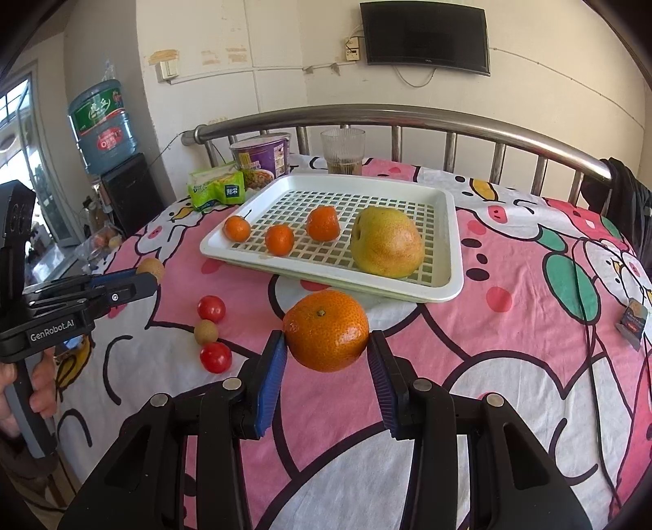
If this image loads line by line from the bottom up, which of the tangerine at (x=322, y=227) or the large orange at (x=327, y=326) appears on screen first? -> the large orange
Does `assert z(the tangerine at (x=322, y=227)) >= z(the large orange at (x=327, y=326))` pass, with z the distance along the camera's optical axis? -> yes
